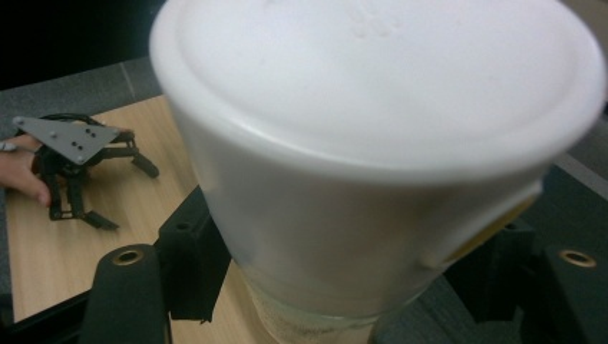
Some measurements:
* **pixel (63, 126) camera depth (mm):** 337
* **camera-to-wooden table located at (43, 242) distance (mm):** 370
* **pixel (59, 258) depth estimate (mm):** 359
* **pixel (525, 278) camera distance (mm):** 70
